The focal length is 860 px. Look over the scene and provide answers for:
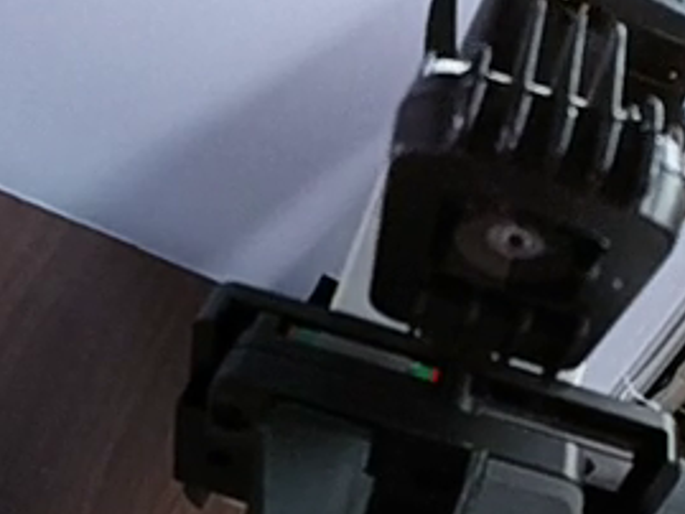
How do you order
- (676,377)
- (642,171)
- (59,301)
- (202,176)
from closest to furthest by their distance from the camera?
(642,171) < (59,301) < (202,176) < (676,377)

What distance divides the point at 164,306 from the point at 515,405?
1.557 ft

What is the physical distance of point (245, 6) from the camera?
63.9cm

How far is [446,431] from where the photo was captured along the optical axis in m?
0.15

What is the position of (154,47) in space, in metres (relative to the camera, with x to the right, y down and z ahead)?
(-0.145, -0.167, 0.652)

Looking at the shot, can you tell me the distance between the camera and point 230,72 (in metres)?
0.66

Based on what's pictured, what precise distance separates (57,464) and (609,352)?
0.53 metres

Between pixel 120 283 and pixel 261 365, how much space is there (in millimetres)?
475

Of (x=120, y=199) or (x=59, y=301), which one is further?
(x=120, y=199)

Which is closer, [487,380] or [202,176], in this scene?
[487,380]

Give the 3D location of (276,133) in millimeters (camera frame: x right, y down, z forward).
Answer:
(-52, -99, 682)

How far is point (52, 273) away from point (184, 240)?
0.16m

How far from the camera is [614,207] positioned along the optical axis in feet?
0.31

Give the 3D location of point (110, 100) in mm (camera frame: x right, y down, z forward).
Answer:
(-185, -129, 669)

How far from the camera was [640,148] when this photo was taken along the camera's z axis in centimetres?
9.2

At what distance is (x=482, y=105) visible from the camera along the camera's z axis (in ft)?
0.31

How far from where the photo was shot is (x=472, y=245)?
0.11m

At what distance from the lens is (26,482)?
0.41m

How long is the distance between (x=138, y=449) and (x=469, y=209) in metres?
0.40

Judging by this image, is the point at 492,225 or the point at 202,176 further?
the point at 202,176

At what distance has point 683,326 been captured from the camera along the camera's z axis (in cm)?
75.0

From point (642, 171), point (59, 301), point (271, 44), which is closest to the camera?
point (642, 171)

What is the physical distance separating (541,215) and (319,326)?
0.07m
